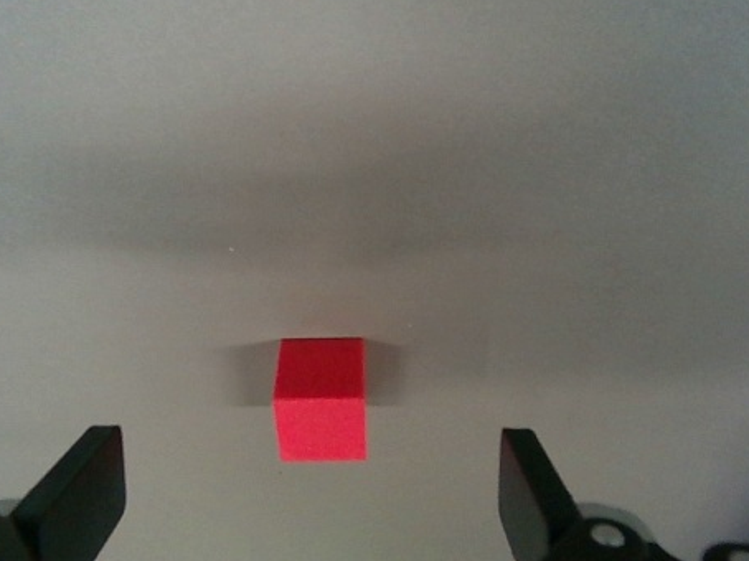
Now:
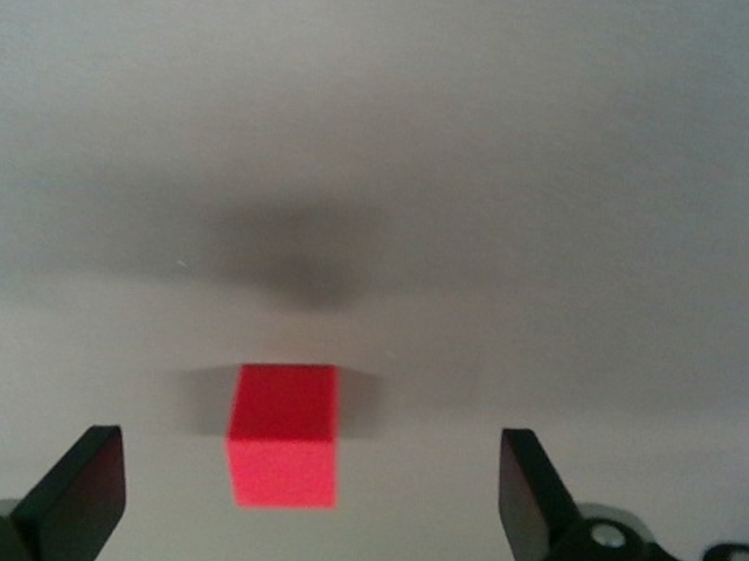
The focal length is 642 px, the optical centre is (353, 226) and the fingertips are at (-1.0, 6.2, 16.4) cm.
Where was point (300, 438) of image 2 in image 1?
[335, 398]
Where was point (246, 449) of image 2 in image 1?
[288, 410]
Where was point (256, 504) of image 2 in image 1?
[298, 458]
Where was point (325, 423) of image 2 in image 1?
[356, 386]
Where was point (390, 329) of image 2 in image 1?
[409, 303]
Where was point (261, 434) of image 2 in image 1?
[301, 396]
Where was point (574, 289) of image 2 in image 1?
[569, 264]
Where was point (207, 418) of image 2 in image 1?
[252, 387]
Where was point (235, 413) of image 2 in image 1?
[277, 380]
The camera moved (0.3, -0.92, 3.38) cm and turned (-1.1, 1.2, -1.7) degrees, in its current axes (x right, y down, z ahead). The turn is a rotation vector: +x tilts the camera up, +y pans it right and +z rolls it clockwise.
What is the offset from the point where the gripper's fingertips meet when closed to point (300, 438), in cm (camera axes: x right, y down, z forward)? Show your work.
In image 1: (335, 398)
Lens distortion: small
Corrected for the turn = (335, 398) rotated by (1.1, -1.2, 1.7) degrees = (317, 384)
Shift in y = 384 - 438 = -54 px
Pixels from centre = 384 - 226 = 158 px
Depth = (focal length * move down - pixels from centre * move ahead) / shift = (642 * (-0.92) - 158 * 3.38) / (-54) = (-590.64 - 534.04) / (-54) = -1124.68 / (-54) = 20.8 cm
Right of the camera = (x - centre x) * depth / focal length = (300 - 353) * 20.8 / 642 = -1.7 cm
Down from the camera = (y - centre y) * depth / focal length = (438 - 226) * 20.8 / 642 = 6.9 cm
From the fingertips = (right, down, depth) - fingertips = (-1.7, 6.9, 20.8) - (-1.0, 6.2, 16.4) = (-0.7, 0.7, 4.4) cm
Is that point where the fingertips would close? no
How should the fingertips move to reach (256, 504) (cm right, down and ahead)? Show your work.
In image 1: (298, 458)
Lens distortion: small
Corrected for the turn = (298, 458) rotated by (1.1, -1.2, 1.7) degrees = (278, 443)
Shift in y = 443 - 504 = -61 px
Pixels from centre = 443 - 226 = 217 px
Depth = (focal length * move down - pixels from centre * move ahead) / shift = (642 * (-0.92) - 217 * 3.38) / (-61) = (-590.64 - 733.46) / (-61) = -1324.1 / (-61) = 21.7 cm
Right of the camera = (x - centre x) * depth / focal length = (256 - 353) * 21.7 / 642 = -3.3 cm
Down from the camera = (y - centre y) * depth / focal length = (504 - 226) * 21.7 / 642 = 9.4 cm
From the fingertips = (right, down, depth) - fingertips = (-3.3, 9.4, 21.7) - (-1.0, 6.2, 16.4) = (-2.3, 3.2, 5.3) cm
Is that point where the fingertips would close? no
